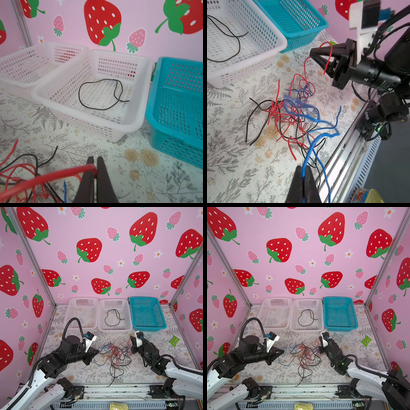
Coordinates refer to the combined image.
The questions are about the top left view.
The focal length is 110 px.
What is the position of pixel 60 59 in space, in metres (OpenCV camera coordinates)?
(-0.223, -0.215, 0.599)

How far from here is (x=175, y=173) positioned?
0.25 metres

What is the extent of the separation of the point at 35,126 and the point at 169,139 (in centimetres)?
33.7

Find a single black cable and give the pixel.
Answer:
[79, 95]

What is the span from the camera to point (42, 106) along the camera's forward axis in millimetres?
385

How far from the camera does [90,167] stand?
81 millimetres

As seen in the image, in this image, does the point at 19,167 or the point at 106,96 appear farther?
the point at 106,96

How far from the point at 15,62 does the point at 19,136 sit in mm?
321

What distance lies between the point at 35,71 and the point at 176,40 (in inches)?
24.30

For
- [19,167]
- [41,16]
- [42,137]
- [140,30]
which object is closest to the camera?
[19,167]

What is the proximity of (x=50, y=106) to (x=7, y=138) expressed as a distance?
174mm

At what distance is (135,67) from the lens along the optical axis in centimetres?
45.9

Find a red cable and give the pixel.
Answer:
(48, 175)

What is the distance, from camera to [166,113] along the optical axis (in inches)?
14.58

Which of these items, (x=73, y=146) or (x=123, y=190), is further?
(x=73, y=146)

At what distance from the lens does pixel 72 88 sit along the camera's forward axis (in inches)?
15.89

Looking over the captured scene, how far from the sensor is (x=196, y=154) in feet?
0.72

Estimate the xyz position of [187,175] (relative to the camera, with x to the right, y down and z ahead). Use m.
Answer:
(0.179, 0.143, 0.248)

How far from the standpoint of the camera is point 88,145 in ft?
0.94
